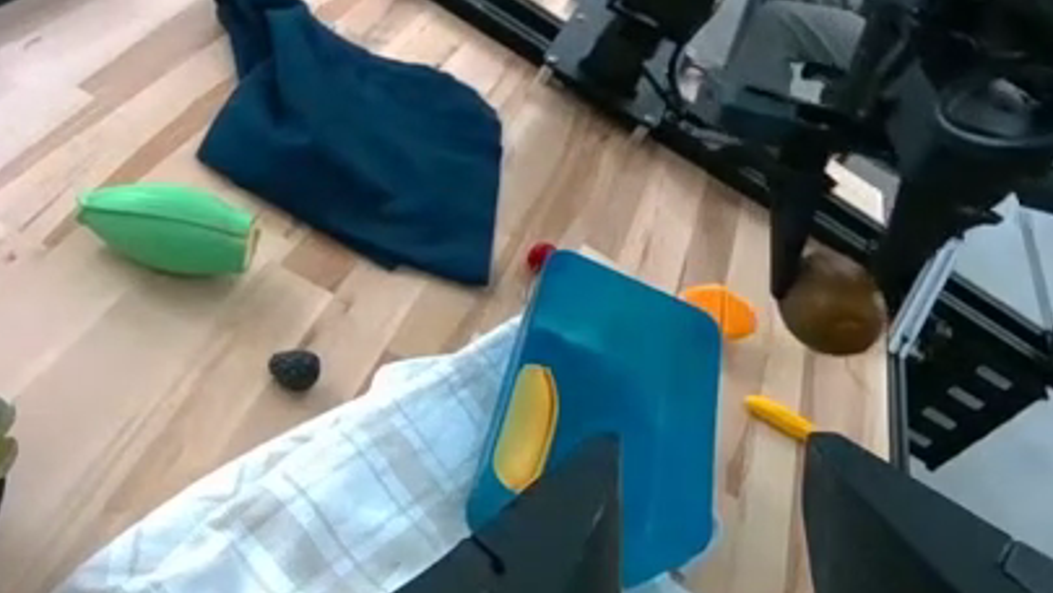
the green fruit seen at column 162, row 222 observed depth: 0.46 meters
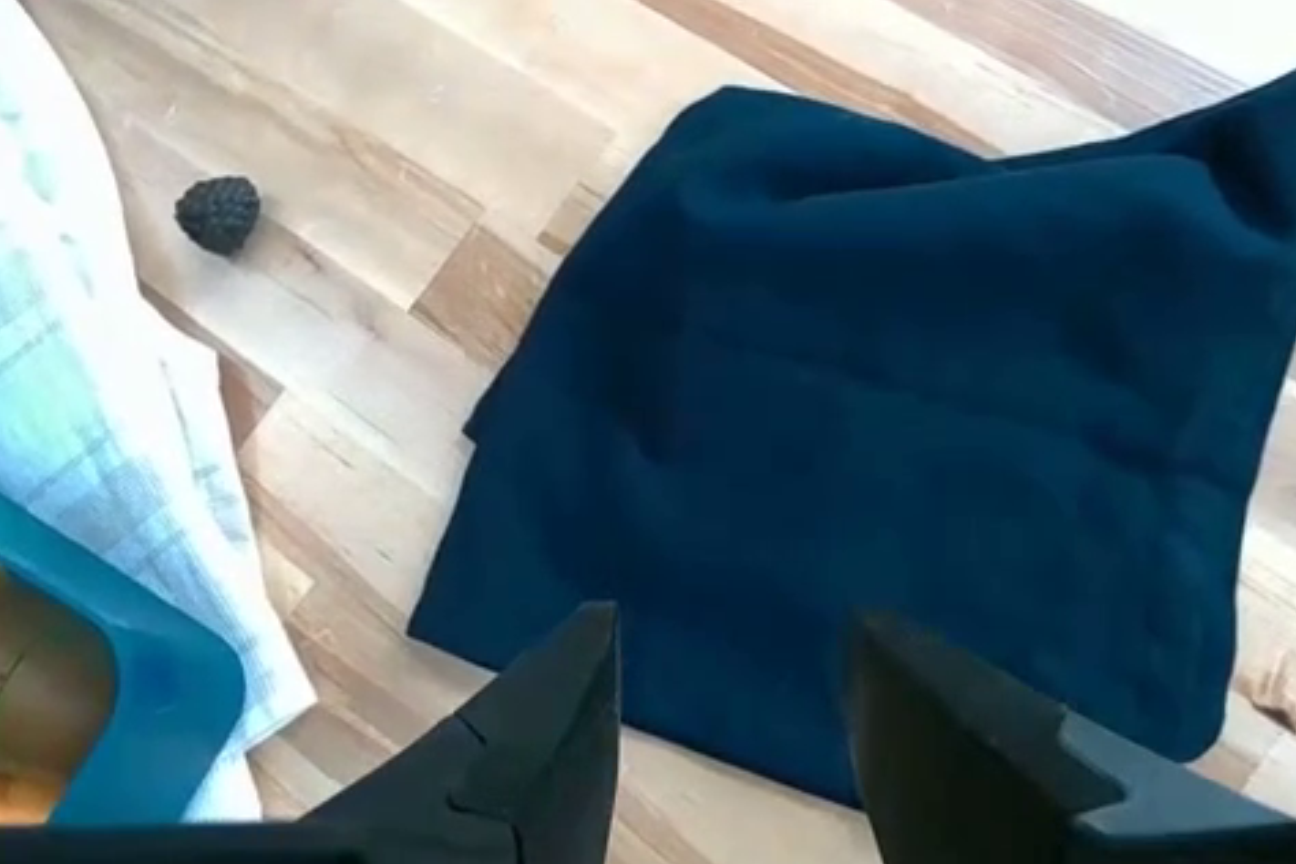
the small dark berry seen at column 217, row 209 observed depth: 0.29 meters
